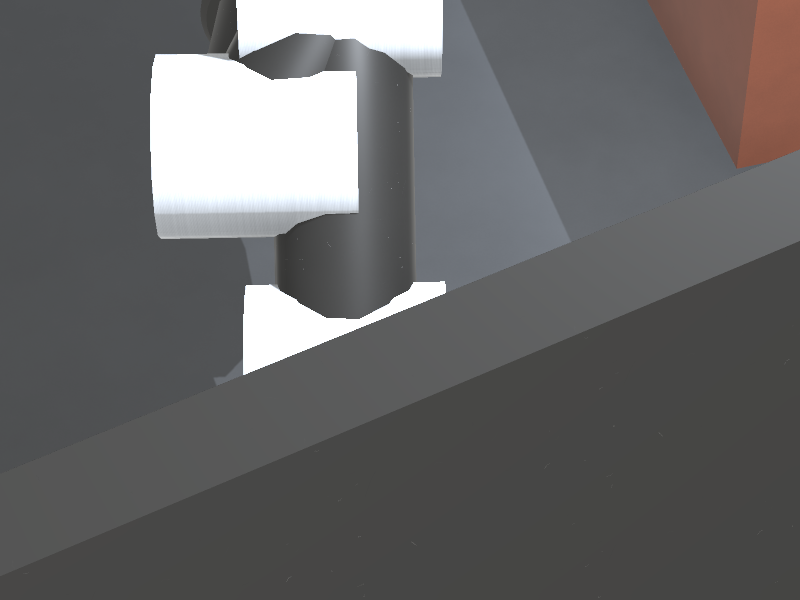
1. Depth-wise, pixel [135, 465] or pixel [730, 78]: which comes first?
pixel [135, 465]
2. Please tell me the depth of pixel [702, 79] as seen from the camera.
It's 1.36 m away.
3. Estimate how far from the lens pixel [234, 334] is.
It's about 1.26 m away.
